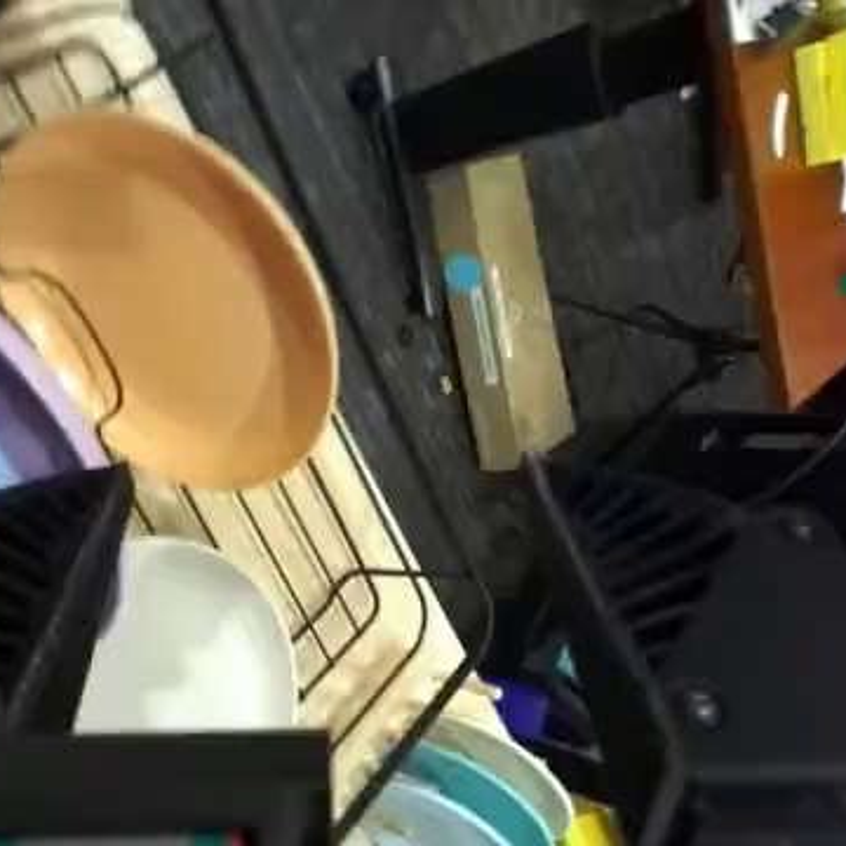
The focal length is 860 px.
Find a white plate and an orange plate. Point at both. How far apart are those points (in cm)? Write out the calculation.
White plate: pixel (196, 670), depth: about 44.6 cm
Orange plate: pixel (158, 283), depth: about 37.2 cm
Offset across the image: about 19.1 cm
Depth offset = 44.6 - 37.2 = 7.4 cm
Straight-line distance = sqrt(offset across the image^2 + depth offset^2) = sqrt(19.1^2 + 7.4^2) = 20.5 cm
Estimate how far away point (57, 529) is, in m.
0.164
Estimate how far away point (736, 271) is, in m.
2.814
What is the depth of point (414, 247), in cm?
175.2
